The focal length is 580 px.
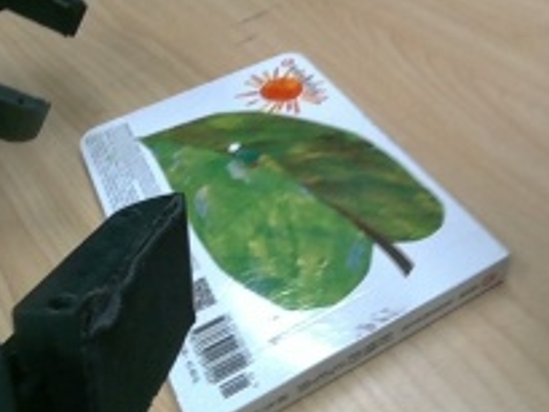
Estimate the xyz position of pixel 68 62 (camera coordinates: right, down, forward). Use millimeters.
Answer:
(-127, -90, 378)

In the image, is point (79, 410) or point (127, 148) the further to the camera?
point (127, 148)

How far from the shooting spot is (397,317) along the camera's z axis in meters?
0.200

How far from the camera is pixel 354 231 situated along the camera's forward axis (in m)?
0.230

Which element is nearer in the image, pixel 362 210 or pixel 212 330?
pixel 212 330

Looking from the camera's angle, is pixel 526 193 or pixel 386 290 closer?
pixel 386 290

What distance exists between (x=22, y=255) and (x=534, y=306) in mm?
218

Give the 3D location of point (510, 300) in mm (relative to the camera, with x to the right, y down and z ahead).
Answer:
(90, 37, 214)

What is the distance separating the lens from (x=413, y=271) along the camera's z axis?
0.211m

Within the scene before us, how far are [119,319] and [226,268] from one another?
0.159m

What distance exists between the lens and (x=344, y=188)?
0.812 feet

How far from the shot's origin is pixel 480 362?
201 millimetres

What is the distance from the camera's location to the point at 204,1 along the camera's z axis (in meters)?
0.407

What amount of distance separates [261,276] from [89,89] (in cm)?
19.1

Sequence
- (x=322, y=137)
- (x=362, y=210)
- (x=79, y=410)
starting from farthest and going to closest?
1. (x=322, y=137)
2. (x=362, y=210)
3. (x=79, y=410)

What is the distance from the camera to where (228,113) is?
11.79 inches

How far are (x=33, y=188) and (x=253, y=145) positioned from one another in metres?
0.112

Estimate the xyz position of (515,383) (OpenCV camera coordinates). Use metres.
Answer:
(0.083, 0.062, 0.193)

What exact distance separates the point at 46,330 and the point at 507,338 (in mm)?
180

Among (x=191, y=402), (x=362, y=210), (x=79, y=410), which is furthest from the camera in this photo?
(x=362, y=210)

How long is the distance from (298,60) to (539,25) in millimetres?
148

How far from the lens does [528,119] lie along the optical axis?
0.910 ft

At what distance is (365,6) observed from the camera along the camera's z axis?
1.219 ft
